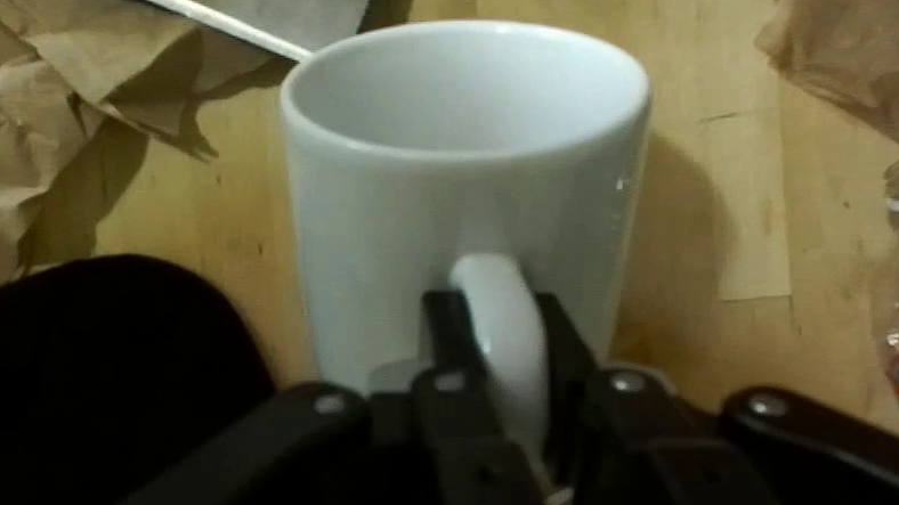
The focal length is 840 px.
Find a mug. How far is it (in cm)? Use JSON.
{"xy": [397, 228], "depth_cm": 16.3}
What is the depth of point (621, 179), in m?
0.170
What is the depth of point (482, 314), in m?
0.148
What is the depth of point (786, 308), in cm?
27.0
